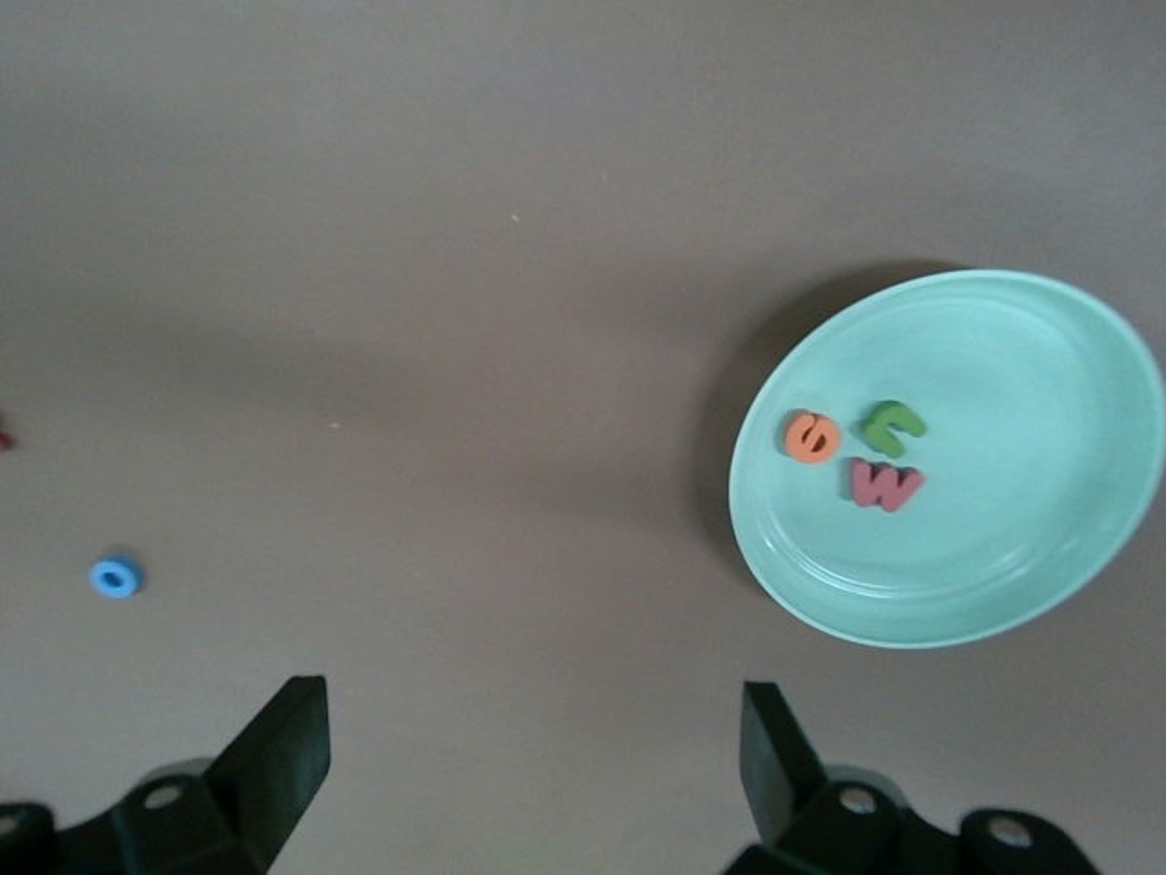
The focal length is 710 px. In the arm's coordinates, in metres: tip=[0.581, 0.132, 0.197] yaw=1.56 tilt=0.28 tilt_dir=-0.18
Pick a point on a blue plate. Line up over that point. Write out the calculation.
Blue plate: pixel (1033, 387)
Spot straight below the gripper: (580, 404)
Gap right in the picture ≈ 0.217 m
Gap up in the picture ≈ 0.011 m
Picture right, in the arm's axes = (cos(yaw), sin(yaw)) = (cos(1.56), sin(1.56)) = (0.011, 1.000)
Picture up, in the arm's axes = (-sin(yaw), cos(yaw)) = (-1.000, 0.011)
Move = gap right * picture right + gap up * picture up = 0.217 * (0.011, 1.000) + 0.011 * (-1.000, 0.011) = (-0.009, 0.217) m
Goal = tip + move = (0.581, 0.132) + (-0.009, 0.217) = (0.572, 0.349) m
Distance to move = sqrt((-0.009)^2 + 0.217^2) = 0.217 m
Lined up to begin with (within 0.02 m)? 0.217 >= 0.02, so no
